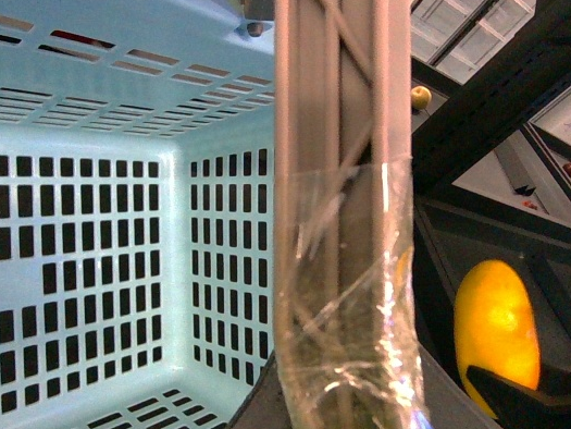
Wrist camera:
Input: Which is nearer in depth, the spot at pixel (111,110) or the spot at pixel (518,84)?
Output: spot at pixel (111,110)
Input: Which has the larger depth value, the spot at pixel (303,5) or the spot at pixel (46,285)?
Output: spot at pixel (46,285)
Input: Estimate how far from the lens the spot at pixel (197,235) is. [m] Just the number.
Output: 0.367
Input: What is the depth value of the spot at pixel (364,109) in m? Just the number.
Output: 0.073
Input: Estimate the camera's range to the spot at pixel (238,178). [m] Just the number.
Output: 0.320
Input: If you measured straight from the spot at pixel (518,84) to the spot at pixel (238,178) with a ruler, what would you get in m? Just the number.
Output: 0.672
